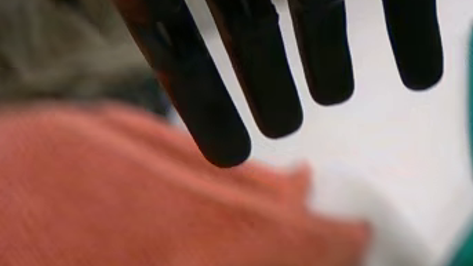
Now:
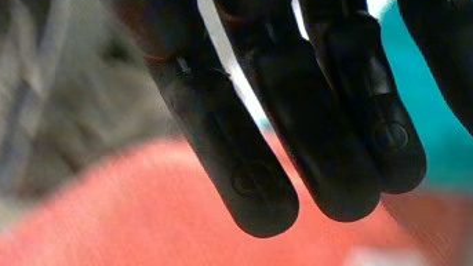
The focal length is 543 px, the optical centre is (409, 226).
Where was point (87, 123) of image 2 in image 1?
[9, 55]
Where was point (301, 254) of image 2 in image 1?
[179, 257]
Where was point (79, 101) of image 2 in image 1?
[7, 32]
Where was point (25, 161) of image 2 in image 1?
out of view
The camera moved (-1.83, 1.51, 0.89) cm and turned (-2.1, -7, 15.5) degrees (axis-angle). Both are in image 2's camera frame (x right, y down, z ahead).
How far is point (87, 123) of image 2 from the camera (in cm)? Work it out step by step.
Match in image 1: (9, 55)
Lens distortion: too large to triangulate
Estimated depth ≈ 38.8 cm
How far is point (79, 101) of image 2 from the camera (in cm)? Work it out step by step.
Match in image 1: (7, 32)
Lens distortion: too large to triangulate
Estimated depth ≈ 38.0 cm
